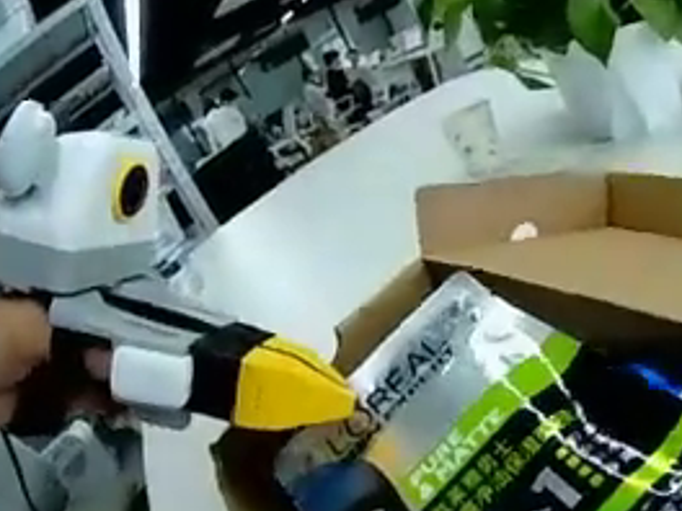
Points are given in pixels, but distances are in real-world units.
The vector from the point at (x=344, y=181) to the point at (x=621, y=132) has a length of 0.625 m.
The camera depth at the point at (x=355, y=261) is 0.644 m.
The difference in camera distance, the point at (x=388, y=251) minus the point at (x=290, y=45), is -5.713 m.
